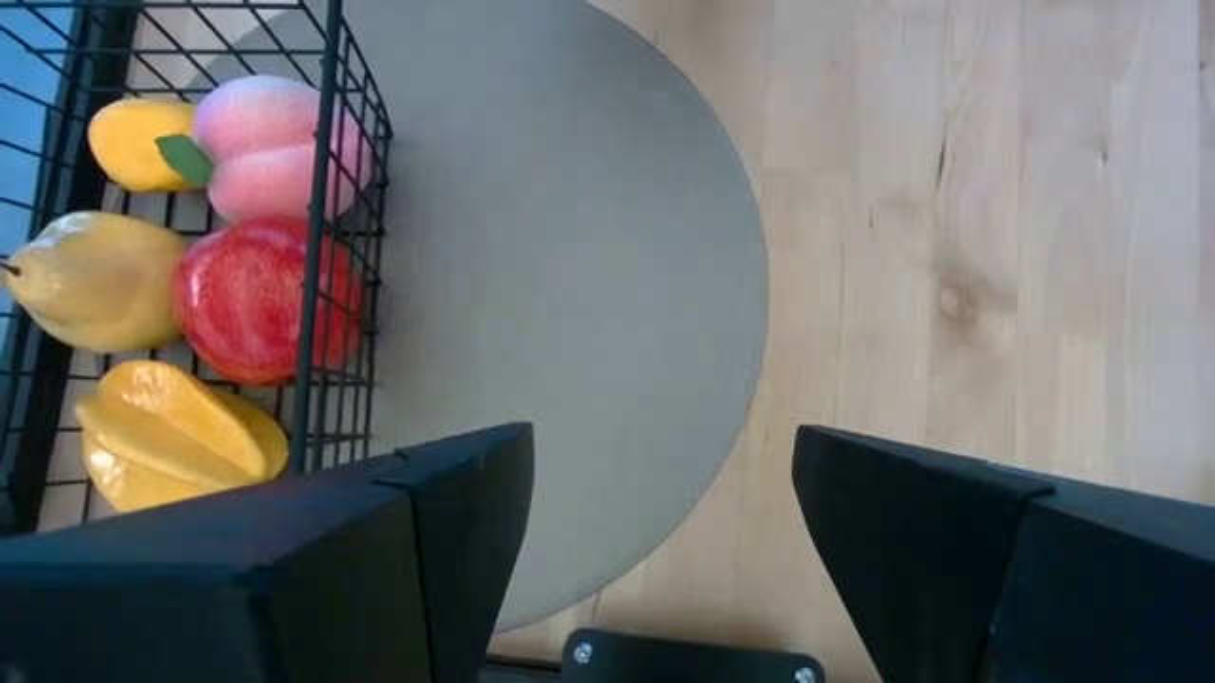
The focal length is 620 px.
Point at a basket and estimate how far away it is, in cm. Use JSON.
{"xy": [90, 54], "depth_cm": 35.0}
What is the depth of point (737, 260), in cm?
33.9
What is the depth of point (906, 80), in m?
0.348
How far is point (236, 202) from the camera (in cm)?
29.1
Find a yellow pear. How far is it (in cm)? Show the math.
Pixel: (90, 274)
Edge pixels: (87, 349), (99, 213)
Span in the image = √((99 - 87)² + (349 - 213)²) = 137 px
True span ≈ 6.8 cm
Distance from the camera = focal length × true span / span in the image = 620 × 6.8 / 137 = 30.8 cm
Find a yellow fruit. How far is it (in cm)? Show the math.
Pixel: (133, 122)
Edge pixels: (139, 190), (141, 99)
Span in the image = √((141 - 139)² + (190 - 99)²) = 91 px
True span ≈ 4.6 cm
Distance from the camera = focal length × true span / span in the image = 620 × 4.6 / 91 = 31.3 cm
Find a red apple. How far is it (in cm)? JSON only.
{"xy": [238, 276], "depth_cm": 27.9}
